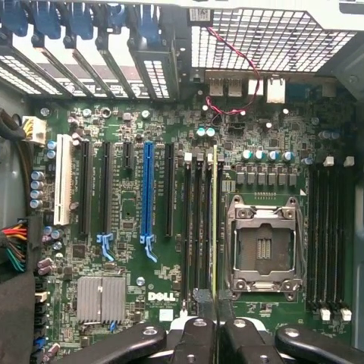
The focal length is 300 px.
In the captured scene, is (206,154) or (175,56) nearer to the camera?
(175,56)

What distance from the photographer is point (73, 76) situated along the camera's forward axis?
0.812ft

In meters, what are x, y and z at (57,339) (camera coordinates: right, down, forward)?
(-0.122, 0.155, 0.296)

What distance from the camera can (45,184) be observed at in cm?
30.1

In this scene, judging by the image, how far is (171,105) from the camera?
0.988ft

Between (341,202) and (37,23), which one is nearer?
(37,23)

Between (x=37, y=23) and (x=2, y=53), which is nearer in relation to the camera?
(x=37, y=23)

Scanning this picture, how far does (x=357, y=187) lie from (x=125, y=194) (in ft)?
0.764

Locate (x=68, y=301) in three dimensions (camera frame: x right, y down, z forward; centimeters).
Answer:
(-11.1, 11.7, 29.7)

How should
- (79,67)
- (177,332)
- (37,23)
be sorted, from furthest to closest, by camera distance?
1. (79,67)
2. (37,23)
3. (177,332)

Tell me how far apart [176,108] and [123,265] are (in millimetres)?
165

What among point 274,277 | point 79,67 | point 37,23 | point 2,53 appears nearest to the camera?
point 37,23

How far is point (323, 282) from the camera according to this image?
0.939 feet

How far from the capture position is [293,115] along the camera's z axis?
29.6cm

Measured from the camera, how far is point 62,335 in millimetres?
296

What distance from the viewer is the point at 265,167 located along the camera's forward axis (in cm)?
29.5

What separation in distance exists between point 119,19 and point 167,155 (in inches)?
5.27

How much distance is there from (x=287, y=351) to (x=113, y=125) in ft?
0.865

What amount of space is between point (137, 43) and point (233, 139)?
0.140 meters

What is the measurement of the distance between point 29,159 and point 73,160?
0.042 m

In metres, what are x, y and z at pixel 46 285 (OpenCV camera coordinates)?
(-0.133, 0.101, 0.298)

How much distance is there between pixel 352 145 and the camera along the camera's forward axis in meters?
0.292

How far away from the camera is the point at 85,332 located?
295 mm
